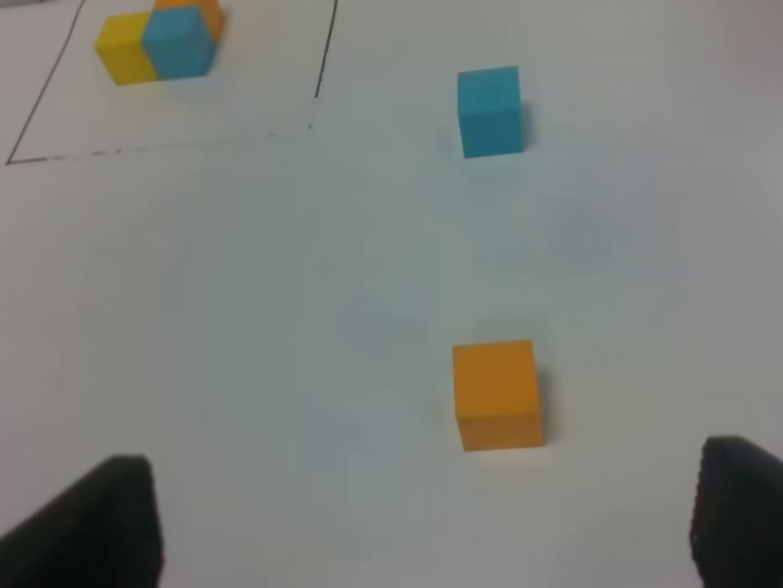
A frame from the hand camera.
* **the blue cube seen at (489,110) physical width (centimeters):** 4.0
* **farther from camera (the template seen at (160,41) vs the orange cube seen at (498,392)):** template
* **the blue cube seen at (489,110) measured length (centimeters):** 5.6
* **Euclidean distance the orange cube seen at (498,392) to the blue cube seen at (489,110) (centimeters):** 20.0
